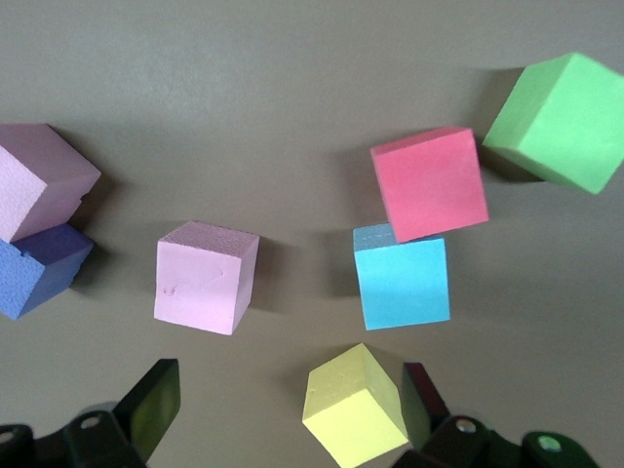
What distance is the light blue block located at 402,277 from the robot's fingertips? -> 12.1 centimetres
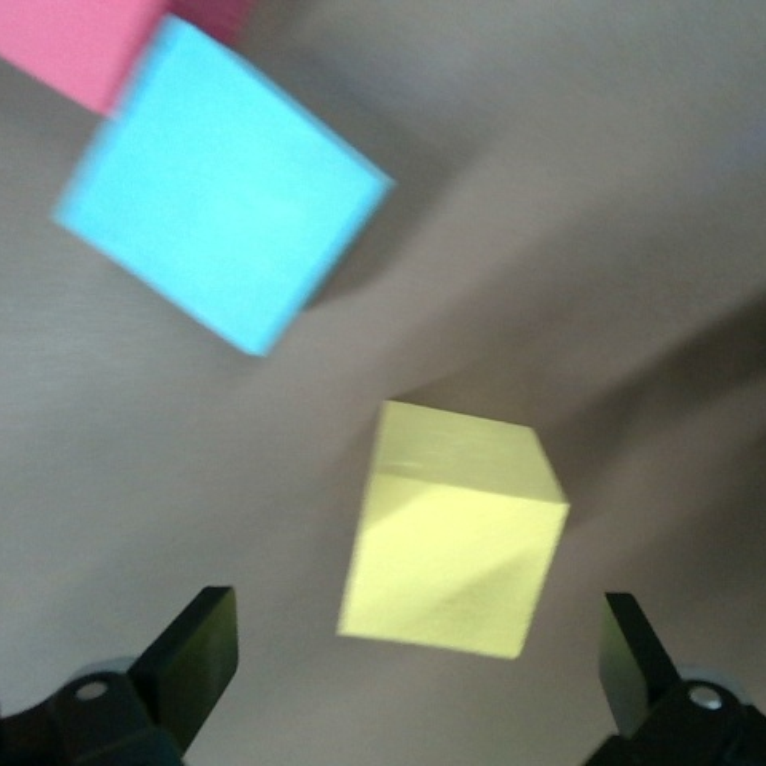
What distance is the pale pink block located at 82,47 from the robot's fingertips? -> 16.3 centimetres
